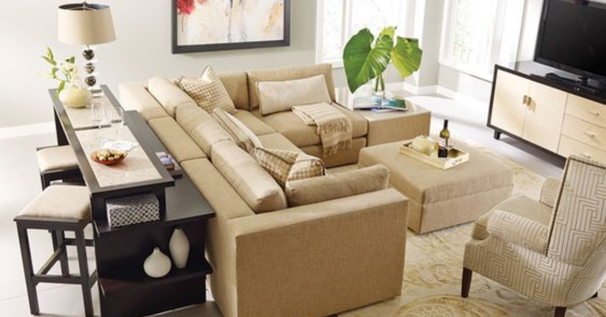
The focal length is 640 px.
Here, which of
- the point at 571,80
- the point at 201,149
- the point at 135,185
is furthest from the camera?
the point at 571,80

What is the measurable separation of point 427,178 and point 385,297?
1.05 meters

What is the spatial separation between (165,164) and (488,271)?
1.91 m

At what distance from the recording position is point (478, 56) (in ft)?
24.0

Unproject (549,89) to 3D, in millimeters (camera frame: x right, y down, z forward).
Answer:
(2177, -614, 5699)

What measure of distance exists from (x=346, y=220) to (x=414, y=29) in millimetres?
4914

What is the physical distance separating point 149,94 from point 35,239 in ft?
4.65

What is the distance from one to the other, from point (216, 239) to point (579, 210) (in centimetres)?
180

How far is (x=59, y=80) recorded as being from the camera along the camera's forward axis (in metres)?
4.28

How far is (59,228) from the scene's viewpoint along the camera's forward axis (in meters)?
3.38

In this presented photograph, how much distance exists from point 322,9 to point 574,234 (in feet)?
15.1

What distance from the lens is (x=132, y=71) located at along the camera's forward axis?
637 centimetres

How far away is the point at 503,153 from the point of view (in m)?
6.07

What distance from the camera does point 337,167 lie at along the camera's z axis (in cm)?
555

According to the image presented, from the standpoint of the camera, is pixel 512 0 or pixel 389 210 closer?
pixel 389 210

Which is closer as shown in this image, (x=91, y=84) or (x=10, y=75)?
(x=91, y=84)

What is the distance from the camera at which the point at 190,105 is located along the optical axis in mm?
4629

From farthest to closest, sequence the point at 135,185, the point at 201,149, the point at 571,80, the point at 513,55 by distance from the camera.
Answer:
the point at 513,55 → the point at 571,80 → the point at 201,149 → the point at 135,185

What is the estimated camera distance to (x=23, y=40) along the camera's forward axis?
5844 mm

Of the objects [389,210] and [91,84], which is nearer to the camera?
[389,210]

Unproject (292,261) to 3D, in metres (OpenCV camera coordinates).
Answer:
(-0.05, 0.52, 3.23)

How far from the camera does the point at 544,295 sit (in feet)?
11.1

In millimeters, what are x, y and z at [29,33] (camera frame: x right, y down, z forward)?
(-2483, -1135, 5852)
